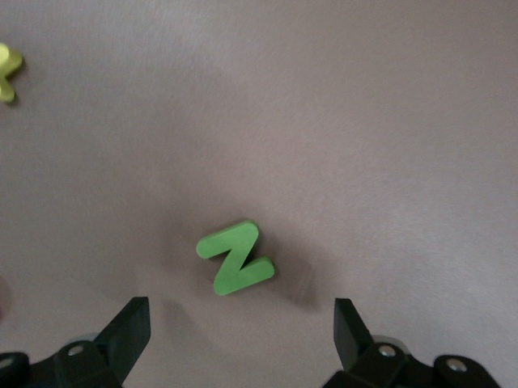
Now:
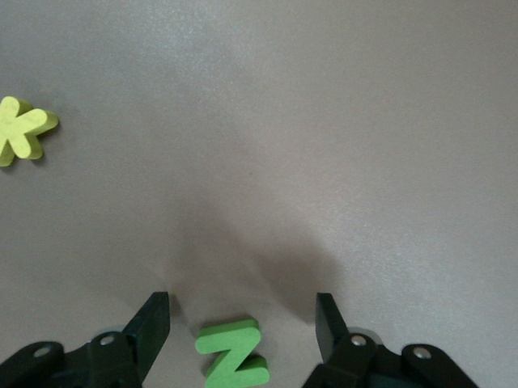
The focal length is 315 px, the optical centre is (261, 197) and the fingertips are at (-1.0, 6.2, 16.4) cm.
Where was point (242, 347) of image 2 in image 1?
[242, 245]
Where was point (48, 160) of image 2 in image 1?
[21, 99]
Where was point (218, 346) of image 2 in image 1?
[219, 248]
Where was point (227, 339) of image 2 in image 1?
[227, 239]
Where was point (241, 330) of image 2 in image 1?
[239, 227]
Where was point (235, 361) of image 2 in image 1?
[239, 260]
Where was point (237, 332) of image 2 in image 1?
[235, 230]
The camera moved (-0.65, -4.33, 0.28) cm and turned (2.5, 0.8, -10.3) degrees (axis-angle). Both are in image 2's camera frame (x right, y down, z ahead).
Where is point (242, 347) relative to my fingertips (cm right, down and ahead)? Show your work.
In image 1: (242, 245)
Lens distortion: small
Without the rotation = (242, 245) rotated by (-2.5, -0.8, 10.3) degrees = (228, 255)
Parallax in y = 255 - 347 = -92 px
Pixels from centre = 255 - 197 = 58 px
Depth = (focal length * move down - pixels from centre * move ahead) / parallax = (315 * (-4.33) - 58 * 0.28) / (-92) = (-1363.95 - 16.24) / (-92) = -1380.19 / (-92) = 15.0 cm
Right of the camera = (x - centre x) * depth / focal length = (242 - 261) * 15.0 / 315 = -0.9 cm
Down from the camera = (y - centre y) * depth / focal length = (347 - 197) * 15.0 / 315 = 7.1 cm
Offset = (right, down, depth) - fingertips = (-0.9, 7.1, 15.0) - (-1.0, 6.2, 16.4) = (0.1, 0.9, -1.4) cm
Between the fingers? yes
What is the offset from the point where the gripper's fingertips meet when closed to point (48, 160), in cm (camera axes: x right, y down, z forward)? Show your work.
In image 1: (21, 99)
Lens distortion: small
Without the rotation = (21, 99) rotated by (-2.5, -0.8, 10.3) degrees = (38, 72)
Parallax in y = 72 - 160 = -88 px
Pixels from centre = 72 - 197 = -125 px
Depth = (focal length * move down - pixels from centre * move ahead) / parallax = (315 * (-4.33) - (-125) * 0.28) / (-88) = (-1363.95 - (-35)) / (-88) = -1328.95 / (-88) = 15.1 cm
Right of the camera ≈ -10.4 cm
Down from the camera ≈ -1.8 cm
Offset = (right, down, depth) - fingertips = (-10.4, -1.8, 15.1) - (-1.0, 6.2, 16.4) = (-9.4, -8.0, -1.3) cm
Between the fingers? no
